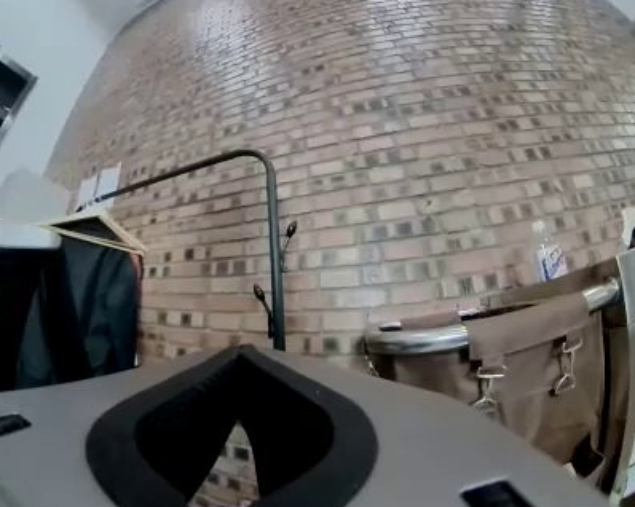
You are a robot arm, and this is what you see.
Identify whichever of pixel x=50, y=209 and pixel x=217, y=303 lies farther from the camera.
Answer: pixel x=50, y=209
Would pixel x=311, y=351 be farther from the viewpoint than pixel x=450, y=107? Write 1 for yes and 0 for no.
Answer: 0
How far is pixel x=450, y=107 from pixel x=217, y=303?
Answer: 112.5 cm
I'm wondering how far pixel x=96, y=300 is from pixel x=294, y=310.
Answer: 73.5 cm
